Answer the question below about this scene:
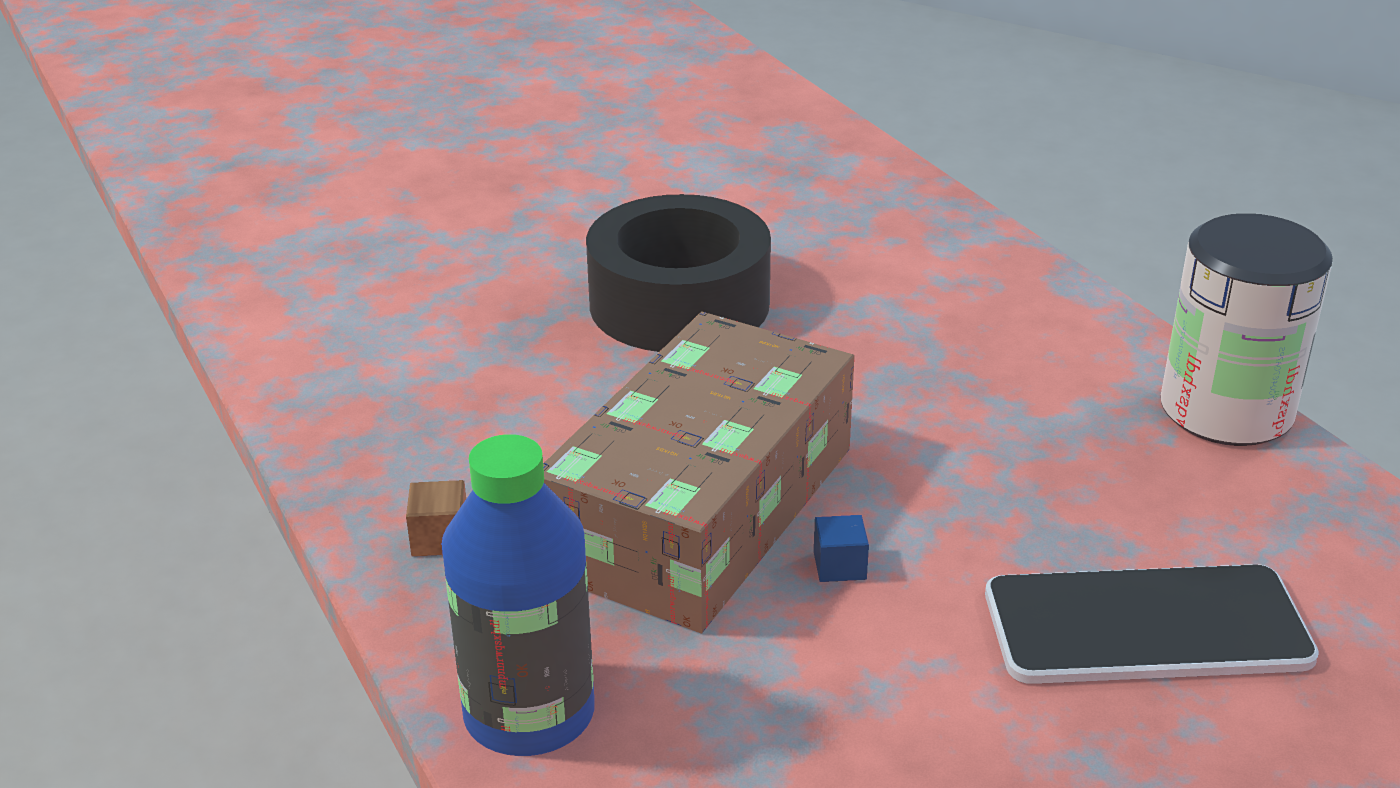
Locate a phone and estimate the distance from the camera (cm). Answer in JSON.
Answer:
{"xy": [1148, 624], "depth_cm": 78.9}

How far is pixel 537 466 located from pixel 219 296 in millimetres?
467

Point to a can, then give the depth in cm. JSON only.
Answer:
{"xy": [1244, 328], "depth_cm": 87.4}

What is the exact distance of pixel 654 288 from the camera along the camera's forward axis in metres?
0.98

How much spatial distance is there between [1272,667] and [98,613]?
1.45 meters

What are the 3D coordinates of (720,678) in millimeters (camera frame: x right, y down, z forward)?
(10, 132, 773)

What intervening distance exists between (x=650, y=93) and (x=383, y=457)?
1.639ft

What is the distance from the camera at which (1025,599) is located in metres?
0.80

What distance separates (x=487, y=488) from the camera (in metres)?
0.67

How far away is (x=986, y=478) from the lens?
89.7 centimetres

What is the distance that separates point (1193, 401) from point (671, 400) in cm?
29.3

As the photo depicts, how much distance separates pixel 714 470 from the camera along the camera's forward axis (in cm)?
79.9

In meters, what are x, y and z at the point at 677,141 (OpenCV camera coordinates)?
(-0.017, -0.189, 1.242)

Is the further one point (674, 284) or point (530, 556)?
point (674, 284)

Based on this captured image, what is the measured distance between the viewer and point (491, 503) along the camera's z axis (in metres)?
0.68

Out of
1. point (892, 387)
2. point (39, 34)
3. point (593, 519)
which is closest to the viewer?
point (593, 519)

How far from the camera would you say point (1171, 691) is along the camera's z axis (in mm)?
764

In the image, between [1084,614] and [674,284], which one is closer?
[1084,614]

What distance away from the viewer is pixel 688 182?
3.894 ft
